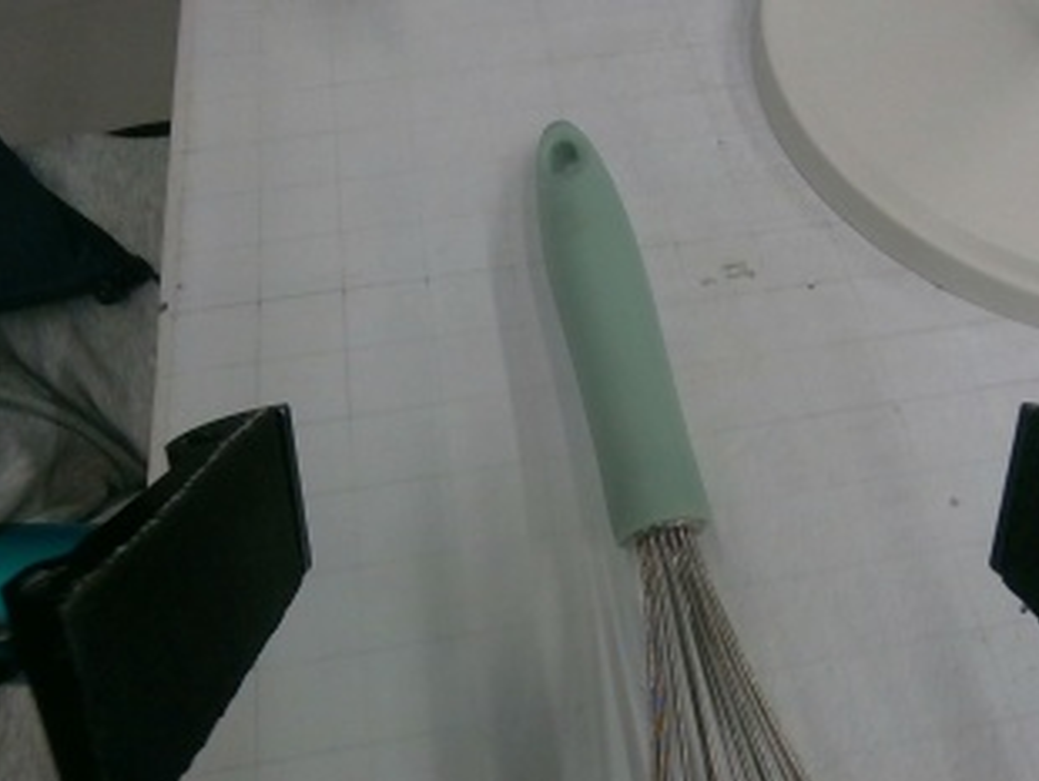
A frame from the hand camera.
1. If the arm reached for the image centre instead of the whisk, which way would it be off from the whisk, right or left?
Left.
2. If y increases upward from the bottom of the image, is the y of the pale green handle minus the y of the whisk positive or negative?
Positive.
